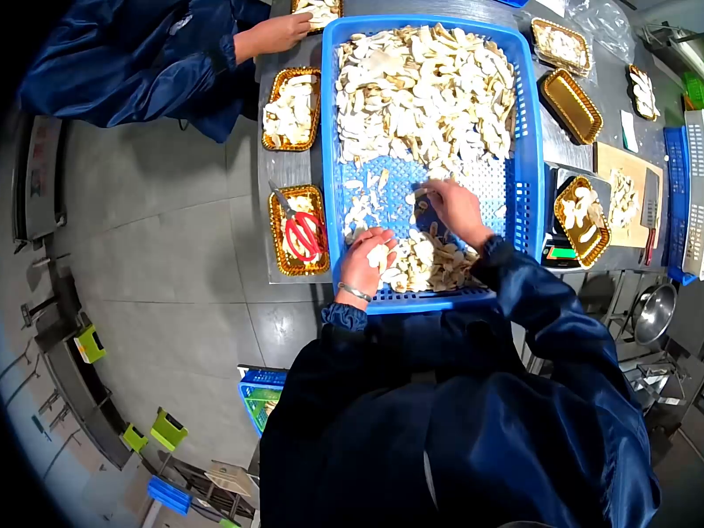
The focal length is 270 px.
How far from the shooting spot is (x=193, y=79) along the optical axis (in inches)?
12.21

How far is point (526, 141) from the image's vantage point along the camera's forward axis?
0.423m

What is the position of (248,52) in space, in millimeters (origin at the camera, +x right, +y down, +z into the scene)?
(-211, -388, 361)

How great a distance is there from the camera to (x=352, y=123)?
1.494ft

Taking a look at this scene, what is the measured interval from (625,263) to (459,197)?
0.685m

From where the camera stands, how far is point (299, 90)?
1.575 ft

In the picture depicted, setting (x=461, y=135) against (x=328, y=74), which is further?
(x=461, y=135)

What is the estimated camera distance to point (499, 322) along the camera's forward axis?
41.9cm

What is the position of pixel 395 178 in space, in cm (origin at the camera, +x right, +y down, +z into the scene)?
(8.7, -17.5, 53.0)

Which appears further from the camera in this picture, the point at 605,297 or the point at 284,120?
the point at 605,297

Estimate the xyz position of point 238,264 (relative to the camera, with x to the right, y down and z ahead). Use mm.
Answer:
(-631, 3, 1410)

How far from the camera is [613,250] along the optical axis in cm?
49.4

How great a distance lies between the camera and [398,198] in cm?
53.7

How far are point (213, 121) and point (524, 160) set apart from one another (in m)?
0.733

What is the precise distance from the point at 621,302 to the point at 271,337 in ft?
7.620

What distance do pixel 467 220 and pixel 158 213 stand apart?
1.756m

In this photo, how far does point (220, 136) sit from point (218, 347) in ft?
4.570

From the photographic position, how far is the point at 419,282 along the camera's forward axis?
0.543 m

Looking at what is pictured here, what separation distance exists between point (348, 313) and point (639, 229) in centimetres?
86.6

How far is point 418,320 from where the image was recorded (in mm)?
454

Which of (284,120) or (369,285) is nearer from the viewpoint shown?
(369,285)
